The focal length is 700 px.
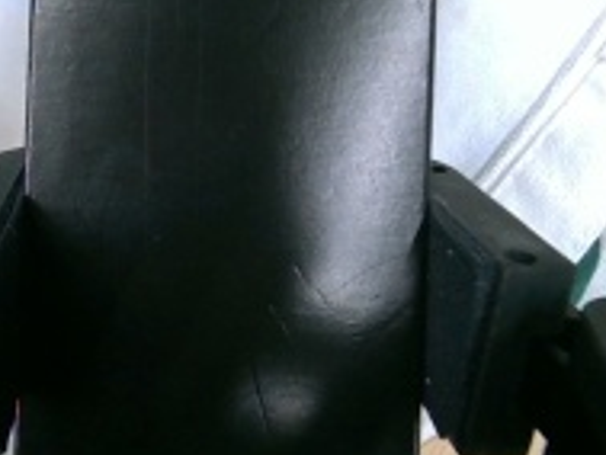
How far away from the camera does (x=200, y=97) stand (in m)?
0.088

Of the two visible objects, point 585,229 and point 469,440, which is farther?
point 585,229

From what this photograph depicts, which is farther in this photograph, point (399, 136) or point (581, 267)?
point (581, 267)

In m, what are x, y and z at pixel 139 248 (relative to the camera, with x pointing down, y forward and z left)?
(0.003, 0.087, 0.021)

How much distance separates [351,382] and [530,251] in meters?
0.027

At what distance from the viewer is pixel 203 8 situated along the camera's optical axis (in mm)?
87

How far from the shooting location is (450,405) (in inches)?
3.52

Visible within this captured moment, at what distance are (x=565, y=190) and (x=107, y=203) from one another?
0.458 ft

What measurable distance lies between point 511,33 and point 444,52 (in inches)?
0.70

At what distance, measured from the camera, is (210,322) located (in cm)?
8.9

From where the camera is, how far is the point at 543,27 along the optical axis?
0.651 feet

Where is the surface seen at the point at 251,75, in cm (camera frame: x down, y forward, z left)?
(-1.9, 8.9, 0.7)

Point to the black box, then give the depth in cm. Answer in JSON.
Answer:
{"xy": [235, 59], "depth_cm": 8.8}

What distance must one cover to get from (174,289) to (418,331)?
31mm

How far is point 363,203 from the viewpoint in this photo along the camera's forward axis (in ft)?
0.300

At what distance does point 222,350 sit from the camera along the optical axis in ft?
0.292

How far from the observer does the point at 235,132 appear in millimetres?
88
